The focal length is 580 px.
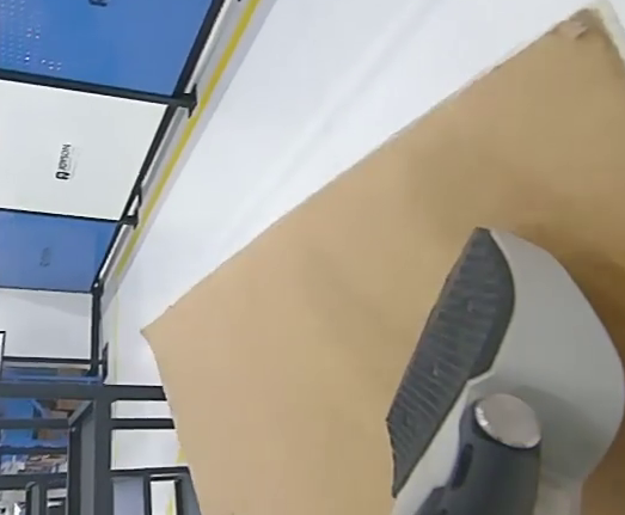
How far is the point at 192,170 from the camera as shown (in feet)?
9.921

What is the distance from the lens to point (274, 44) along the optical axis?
2210 mm

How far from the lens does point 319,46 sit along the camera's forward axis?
6.196ft

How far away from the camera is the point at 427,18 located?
142.2 cm

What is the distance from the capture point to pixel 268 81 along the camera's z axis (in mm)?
2256

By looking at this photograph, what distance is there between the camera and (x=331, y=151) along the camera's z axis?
180.1 centimetres

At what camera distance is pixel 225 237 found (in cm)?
255.4

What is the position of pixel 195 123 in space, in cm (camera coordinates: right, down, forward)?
(-63.1, -66.2, 299.7)

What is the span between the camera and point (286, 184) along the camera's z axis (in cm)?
207.9

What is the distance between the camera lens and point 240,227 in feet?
7.918
